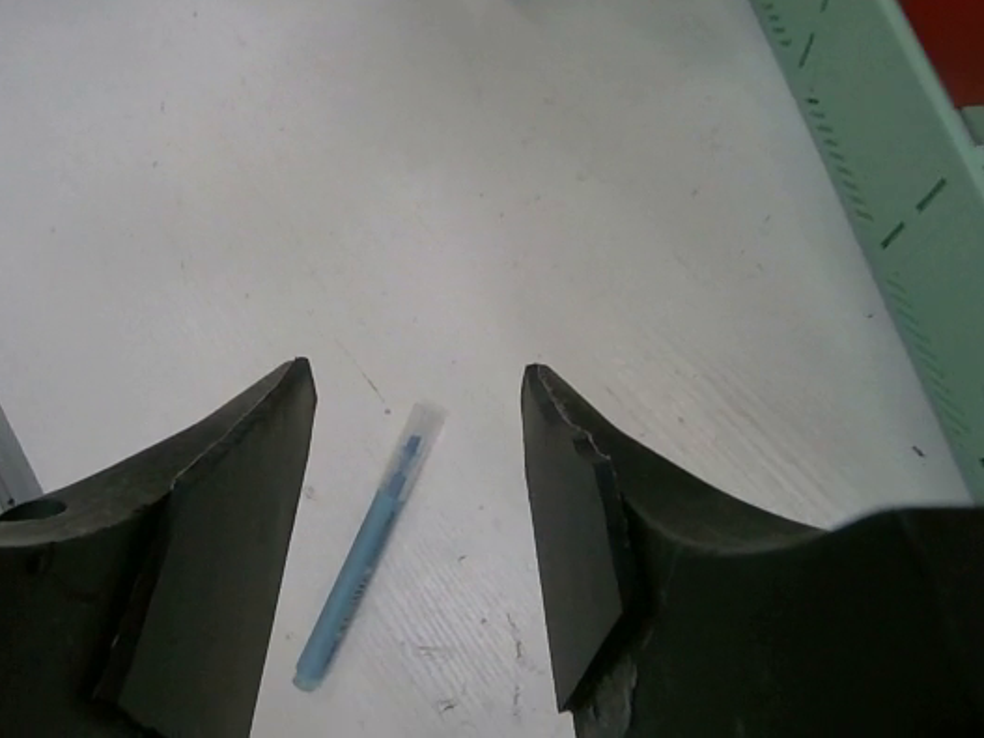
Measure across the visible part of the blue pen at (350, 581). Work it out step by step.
Physical size ≈ 12.3 cm
Endpoints: (301, 689), (432, 406)
Size in pixels = √((432 − 301)² + (689 − 406)²) = 312 px
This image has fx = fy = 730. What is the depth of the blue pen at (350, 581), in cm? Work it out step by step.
Distance from the camera = focal length × physical size ÷ size in pixels = 730 × 12.3 ÷ 312 = 28.8 cm
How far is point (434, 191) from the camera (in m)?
0.335
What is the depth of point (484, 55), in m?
0.347
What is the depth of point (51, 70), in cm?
41.4
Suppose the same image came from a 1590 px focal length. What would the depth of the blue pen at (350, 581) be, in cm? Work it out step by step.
Distance from the camera = focal length × physical size ÷ size in pixels = 1590 × 12.3 ÷ 312 = 62.7 cm
